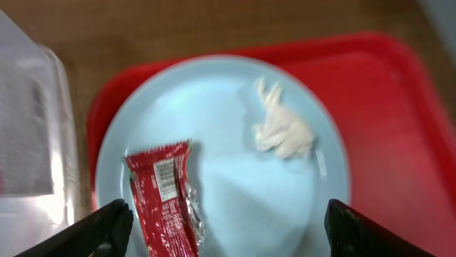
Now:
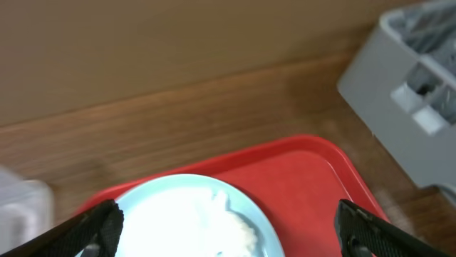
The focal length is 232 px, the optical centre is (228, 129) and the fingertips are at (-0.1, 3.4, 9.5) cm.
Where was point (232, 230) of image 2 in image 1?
[285, 126]
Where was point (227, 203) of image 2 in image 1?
[281, 96]
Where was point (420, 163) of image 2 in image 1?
out of view
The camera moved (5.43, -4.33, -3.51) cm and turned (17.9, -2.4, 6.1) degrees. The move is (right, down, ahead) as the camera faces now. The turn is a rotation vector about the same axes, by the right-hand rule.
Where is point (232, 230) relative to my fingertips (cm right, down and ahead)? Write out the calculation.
Match in image 1: (285, 126)
Lens distortion: small
Corrected for the turn = (285, 126) rotated by (-17.9, 2.4, -6.1) degrees = (301, 194)
Shift in x = 301 − 232 = 69 px
Pixels from centre = 301 − 228 = 73 px
Depth = (focal length × move right − pixels from centre × move ahead) ÷ shift = (232 × 5.43 − 73 × (-3.51)) ÷ 69 = (1259.76 − (-256.23)) ÷ 69 = 1515.99 ÷ 69 = 22.0 cm
Right of the camera = (x − centre x) × depth ÷ focal length = (232 − 228) × 22.0 ÷ 232 = 0.4 cm
Down from the camera = (y − centre y) × depth ÷ focal length = (230 − 129) × 22.0 ÷ 232 = 9.6 cm
Offset = (right, down, depth) − fingertips = (0.4, 9.6, 22.0) − (-0.1, 3.4, 9.5) = (0.5, 6.2, 12.5) cm
Between the fingers? no
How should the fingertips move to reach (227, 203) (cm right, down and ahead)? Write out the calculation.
Match in image 1: (281, 96)
Lens distortion: small
Corrected for the turn = (281, 96) rotated by (-17.9, 2.4, -6.1) degrees = (291, 163)
Shift in x = 291 − 227 = 64 px
Pixels from centre = 291 − 228 = 63 px
Depth = (focal length × move right − pixels from centre × move ahead) ÷ shift = (232 × 5.43 − 63 × (-3.51)) ÷ 64 = (1259.76 − (-221.13)) ÷ 64 = 1480.89 ÷ 64 = 23.1 cm
Right of the camera = (x − centre x) × depth ÷ focal length = (227 − 228) × 23.1 ÷ 232 = -0.1 cm
Down from the camera = (y − centre y) × depth ÷ focal length = (203 − 129) × 23.1 ÷ 232 = 7.4 cm
Offset = (right, down, depth) − fingertips = (-0.1, 7.4, 23.1) − (-0.1, 3.4, 9.5) = (0.0, 4.0, 13.6) cm
Between the fingers? no
